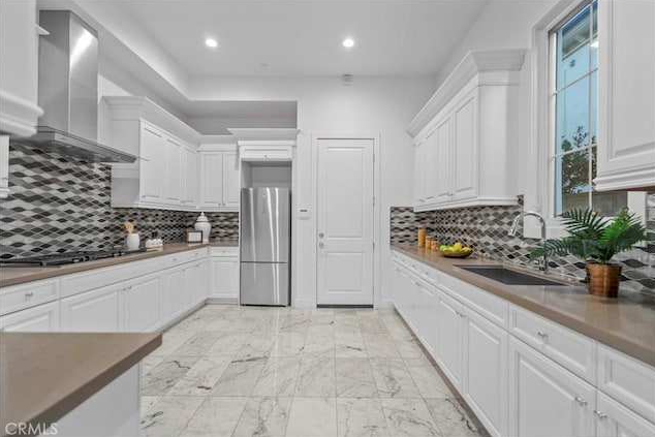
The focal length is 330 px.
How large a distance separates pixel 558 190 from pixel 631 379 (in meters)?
1.74

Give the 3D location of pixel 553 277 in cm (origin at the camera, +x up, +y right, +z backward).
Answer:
(-36, 138, -201)

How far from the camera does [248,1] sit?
3.10 m

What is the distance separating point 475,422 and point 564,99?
222cm

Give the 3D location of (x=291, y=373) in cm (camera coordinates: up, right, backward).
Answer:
(-124, -28, -263)

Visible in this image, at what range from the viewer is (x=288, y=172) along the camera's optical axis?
17.4ft

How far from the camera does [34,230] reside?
8.64ft

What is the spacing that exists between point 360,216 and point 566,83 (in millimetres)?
2809

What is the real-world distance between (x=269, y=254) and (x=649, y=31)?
13.6 ft

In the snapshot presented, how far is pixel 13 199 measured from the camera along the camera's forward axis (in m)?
2.48

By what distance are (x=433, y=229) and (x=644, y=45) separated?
3531 millimetres

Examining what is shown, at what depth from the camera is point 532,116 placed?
8.04 ft

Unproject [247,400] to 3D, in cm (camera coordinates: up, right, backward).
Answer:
(-124, -54, -224)

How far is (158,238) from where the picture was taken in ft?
14.9

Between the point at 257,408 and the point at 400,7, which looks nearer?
the point at 257,408

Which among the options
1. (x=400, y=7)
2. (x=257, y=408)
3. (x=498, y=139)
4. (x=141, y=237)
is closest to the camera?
(x=257, y=408)

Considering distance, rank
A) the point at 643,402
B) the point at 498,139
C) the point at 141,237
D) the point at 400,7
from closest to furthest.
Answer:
the point at 643,402, the point at 498,139, the point at 400,7, the point at 141,237

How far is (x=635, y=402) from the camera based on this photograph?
906 millimetres

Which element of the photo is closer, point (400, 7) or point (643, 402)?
point (643, 402)

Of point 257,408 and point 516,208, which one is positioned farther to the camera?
point 516,208

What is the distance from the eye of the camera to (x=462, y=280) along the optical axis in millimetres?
2108

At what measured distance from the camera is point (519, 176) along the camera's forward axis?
2580 millimetres

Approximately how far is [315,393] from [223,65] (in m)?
4.05
